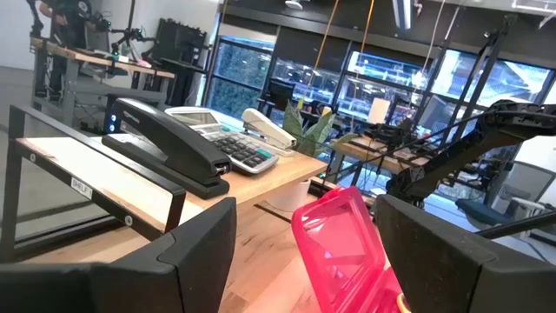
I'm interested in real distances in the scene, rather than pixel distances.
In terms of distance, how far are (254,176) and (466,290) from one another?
0.306 meters

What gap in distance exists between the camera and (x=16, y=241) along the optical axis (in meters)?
0.312

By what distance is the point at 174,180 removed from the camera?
0.269 metres

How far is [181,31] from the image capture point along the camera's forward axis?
3.336 m

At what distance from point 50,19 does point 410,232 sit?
3.537 meters

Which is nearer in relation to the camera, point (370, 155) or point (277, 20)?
point (370, 155)

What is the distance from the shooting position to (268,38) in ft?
12.910

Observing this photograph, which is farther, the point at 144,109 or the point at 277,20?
the point at 277,20

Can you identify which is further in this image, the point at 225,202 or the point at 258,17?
the point at 258,17

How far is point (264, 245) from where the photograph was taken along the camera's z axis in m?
0.485

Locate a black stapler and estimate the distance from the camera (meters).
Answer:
(169, 143), 0.279 meters

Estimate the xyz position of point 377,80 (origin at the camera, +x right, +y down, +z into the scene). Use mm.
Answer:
(1270, -1035, 3691)

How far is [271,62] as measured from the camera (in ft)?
12.977

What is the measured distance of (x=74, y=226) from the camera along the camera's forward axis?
36.6 cm

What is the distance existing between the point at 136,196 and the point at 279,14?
164.07 inches

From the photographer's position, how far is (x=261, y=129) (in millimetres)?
527

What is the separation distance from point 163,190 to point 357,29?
3.985m

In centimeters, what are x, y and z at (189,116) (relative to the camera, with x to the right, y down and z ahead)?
(-13.2, -6.2, 40.6)
